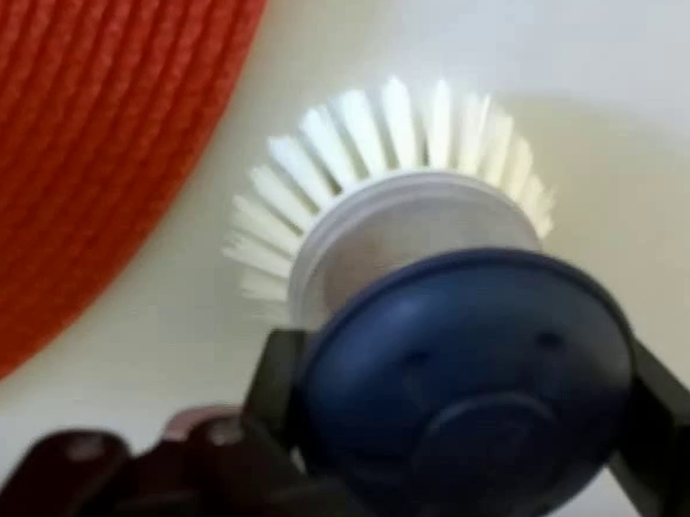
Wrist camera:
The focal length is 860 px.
From this vantage point, how far off is the surface at 266,420? Answer in centimetres. A rough figure will do.
13
Estimate the camera's range to the surface at 255,495. Answer in centimetres. A rough figure will do.
11
Which is nearer in depth, the surface at 462,178 or the surface at 632,295?
surface at 462,178
